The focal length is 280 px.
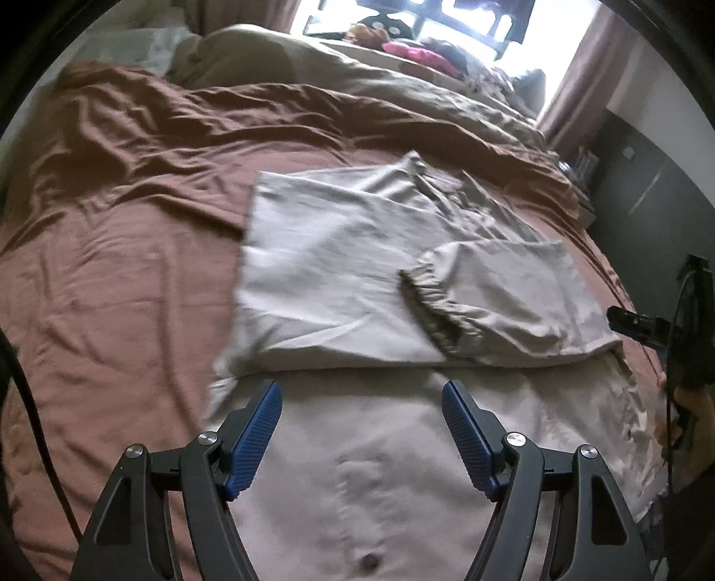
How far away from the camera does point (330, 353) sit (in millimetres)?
209

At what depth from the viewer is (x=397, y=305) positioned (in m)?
0.28

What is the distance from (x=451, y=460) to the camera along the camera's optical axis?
0.19 m

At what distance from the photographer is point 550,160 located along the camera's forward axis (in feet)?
2.42

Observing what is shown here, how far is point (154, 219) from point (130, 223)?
1.45 inches

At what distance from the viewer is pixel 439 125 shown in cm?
53.6

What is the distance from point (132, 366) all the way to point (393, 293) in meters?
0.26

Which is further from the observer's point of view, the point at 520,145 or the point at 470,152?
the point at 520,145

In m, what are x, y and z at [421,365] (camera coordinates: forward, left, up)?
(0.234, -0.055, -0.048)

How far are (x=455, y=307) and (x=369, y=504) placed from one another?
205mm

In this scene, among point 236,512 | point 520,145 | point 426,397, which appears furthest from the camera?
point 520,145

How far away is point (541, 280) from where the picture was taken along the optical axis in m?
0.38

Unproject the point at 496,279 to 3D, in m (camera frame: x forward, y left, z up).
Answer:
(0.341, -0.187, 0.042)

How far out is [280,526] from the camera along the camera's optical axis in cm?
13.6

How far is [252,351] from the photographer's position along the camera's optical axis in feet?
0.63

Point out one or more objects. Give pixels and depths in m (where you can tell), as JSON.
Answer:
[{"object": "gathered elastic cuff", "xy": [431, 308], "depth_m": 0.265}, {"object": "rumpled brown sheet", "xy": [116, 250]}]

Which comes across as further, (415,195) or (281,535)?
(415,195)

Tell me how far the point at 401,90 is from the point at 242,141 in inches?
22.50
